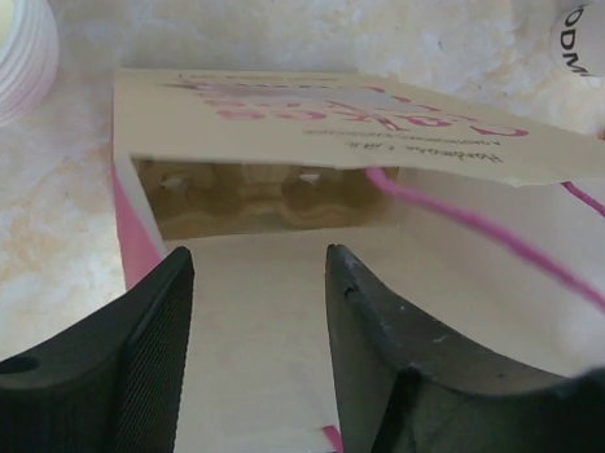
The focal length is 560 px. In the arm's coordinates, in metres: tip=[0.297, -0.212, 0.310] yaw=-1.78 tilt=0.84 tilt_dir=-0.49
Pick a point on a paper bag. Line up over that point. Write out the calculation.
Paper bag: pixel (267, 198)
Going straight down, the gripper lands at: (150, 187)
Offset right in the picture ≈ 0.086 m
Offset up in the picture ≈ -0.008 m
Picture right, in the arm's axes = (cos(yaw), sin(yaw)) = (cos(-1.78), sin(-1.78)) = (-0.208, -0.978)
Picture up, in the arm's axes = (-sin(yaw), cos(yaw)) = (0.978, -0.208)
Move = offset right × picture right + offset up × picture up = 0.086 × (-0.208, -0.978) + (-0.008) × (0.978, -0.208) = (-0.026, -0.082) m
Goal = tip + move = (0.297, -0.212) + (-0.026, -0.082) = (0.271, -0.294) m
Length of the move = √((-0.026)² + (-0.082)²) = 0.086 m
Lined up already (within 0.02 m)? 0.086 ≥ 0.02, so no
